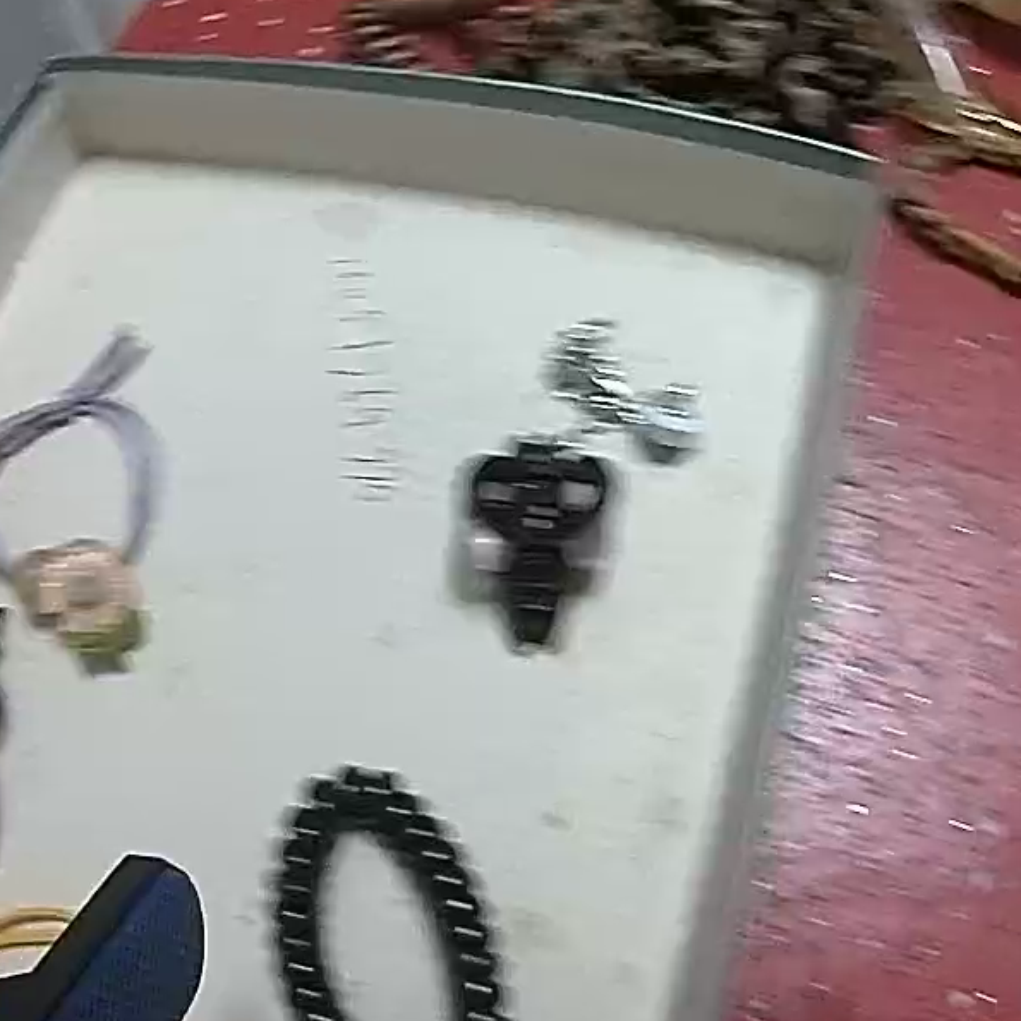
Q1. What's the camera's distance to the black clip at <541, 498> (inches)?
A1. The z-distance from the camera to the black clip at <541, 498> is 7.3 in.

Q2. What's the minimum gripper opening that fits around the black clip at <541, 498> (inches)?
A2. The real width of the black clip at <541, 498> is roughly 0.9 in.

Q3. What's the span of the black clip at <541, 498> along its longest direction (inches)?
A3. Measured along its longest side, the black clip at <541, 498> is about 1.5 in.

